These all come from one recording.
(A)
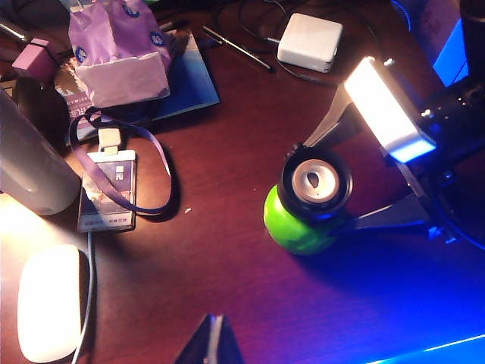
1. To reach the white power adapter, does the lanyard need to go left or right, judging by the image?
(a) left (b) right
b
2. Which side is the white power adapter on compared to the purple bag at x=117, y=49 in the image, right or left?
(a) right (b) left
a
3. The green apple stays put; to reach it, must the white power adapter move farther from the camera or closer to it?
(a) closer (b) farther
a
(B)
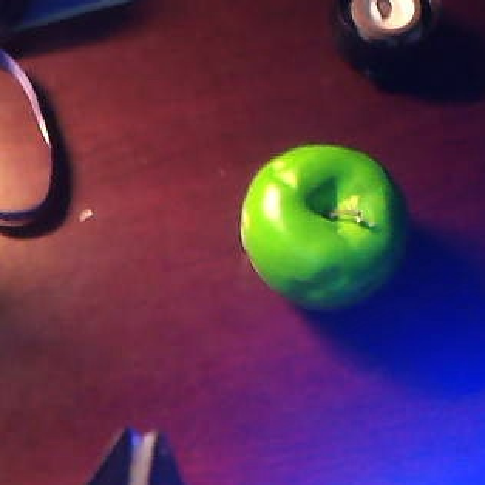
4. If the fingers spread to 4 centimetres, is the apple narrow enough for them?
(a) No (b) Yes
a
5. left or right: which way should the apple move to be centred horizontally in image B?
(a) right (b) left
b
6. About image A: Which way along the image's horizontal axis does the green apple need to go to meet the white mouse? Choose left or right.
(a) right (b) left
b
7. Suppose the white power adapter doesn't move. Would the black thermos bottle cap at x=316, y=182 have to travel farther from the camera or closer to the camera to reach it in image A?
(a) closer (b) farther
b
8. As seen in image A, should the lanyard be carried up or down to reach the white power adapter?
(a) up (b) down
a
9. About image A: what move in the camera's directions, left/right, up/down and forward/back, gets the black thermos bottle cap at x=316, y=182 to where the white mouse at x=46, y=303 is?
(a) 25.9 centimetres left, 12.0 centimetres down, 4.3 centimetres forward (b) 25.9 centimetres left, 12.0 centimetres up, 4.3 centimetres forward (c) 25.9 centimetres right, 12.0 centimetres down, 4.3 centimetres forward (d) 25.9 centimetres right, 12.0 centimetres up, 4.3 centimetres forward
a
